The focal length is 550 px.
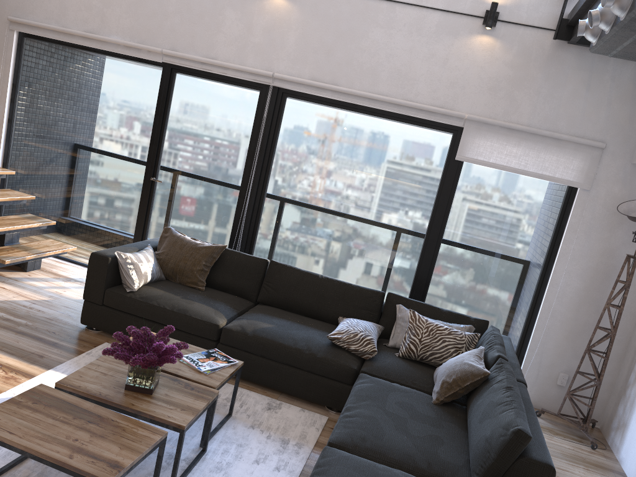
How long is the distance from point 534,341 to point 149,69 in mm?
4064

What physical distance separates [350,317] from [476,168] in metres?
1.58

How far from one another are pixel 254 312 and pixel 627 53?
283 centimetres

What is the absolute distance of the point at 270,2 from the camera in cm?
457

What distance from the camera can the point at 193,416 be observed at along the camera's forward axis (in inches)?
98.6

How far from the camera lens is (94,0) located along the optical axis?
494cm

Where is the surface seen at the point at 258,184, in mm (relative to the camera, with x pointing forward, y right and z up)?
(4851, -522, 553)

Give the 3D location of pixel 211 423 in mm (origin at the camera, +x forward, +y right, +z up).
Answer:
(2815, -544, -904)

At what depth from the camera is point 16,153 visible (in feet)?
17.8

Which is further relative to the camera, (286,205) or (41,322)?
(286,205)

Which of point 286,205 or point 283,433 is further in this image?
point 286,205

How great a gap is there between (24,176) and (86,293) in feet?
7.22

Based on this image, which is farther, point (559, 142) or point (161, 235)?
point (161, 235)

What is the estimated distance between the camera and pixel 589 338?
14.2ft

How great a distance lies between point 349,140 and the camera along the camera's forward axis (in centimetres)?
465

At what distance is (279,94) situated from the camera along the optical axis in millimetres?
4706

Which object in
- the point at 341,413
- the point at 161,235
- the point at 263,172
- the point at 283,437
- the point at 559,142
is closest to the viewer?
the point at 341,413

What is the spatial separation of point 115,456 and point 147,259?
2.16m

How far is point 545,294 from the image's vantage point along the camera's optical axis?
4.39 meters

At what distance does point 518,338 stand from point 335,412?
1.82 metres

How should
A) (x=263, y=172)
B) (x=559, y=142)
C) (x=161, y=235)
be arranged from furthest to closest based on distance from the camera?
(x=263, y=172)
(x=161, y=235)
(x=559, y=142)

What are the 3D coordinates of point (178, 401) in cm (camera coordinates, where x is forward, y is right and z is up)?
(260, -66, -73)

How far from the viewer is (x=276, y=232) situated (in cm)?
491
